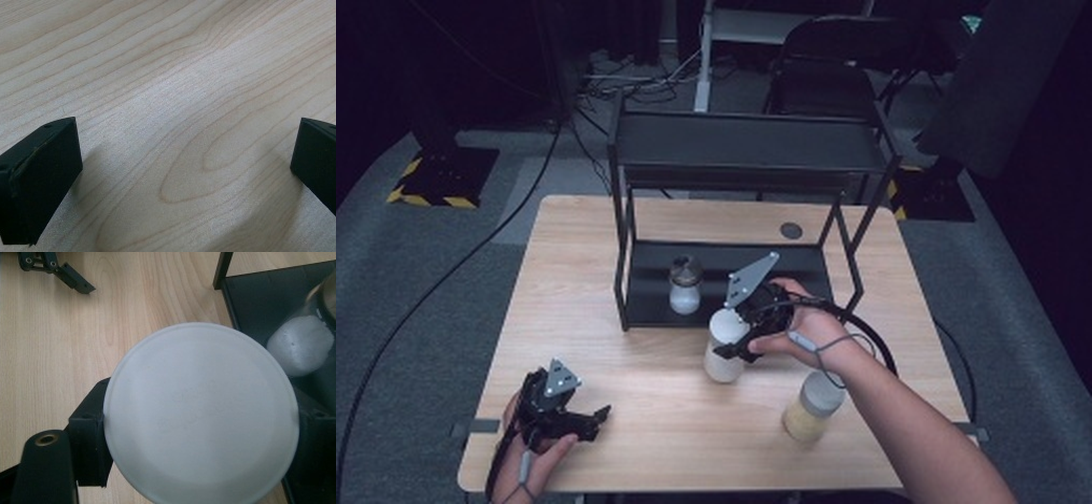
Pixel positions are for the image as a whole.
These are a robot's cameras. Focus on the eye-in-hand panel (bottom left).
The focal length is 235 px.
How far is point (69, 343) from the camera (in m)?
0.291
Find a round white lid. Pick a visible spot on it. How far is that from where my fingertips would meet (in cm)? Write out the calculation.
Where the fingertips would meet: pixel (186, 388), depth ≈ 11.2 cm
Round white lid: pixel (200, 412), depth ≈ 7.4 cm
Forward = object depth − fingertip depth = 7.4 − 11.2 = -3.8 cm
Right of the fingertips ≈ 0.2 cm
Down from the fingertips ≈ 0.6 cm
Distance = √(forward² + right² + down²) = √((-3.8)² + 0.2² + 0.6²) = 3.9 cm
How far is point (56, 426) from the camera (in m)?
0.259
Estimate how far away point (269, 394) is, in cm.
7.6
